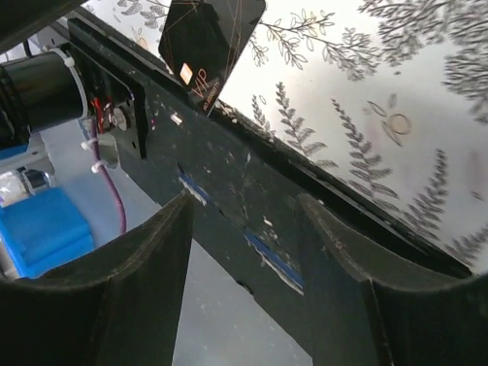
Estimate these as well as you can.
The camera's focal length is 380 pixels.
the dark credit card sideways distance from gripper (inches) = left 0.5
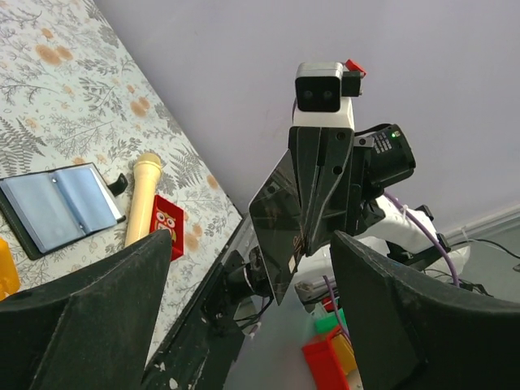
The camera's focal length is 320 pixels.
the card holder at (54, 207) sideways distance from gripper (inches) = left 9.9
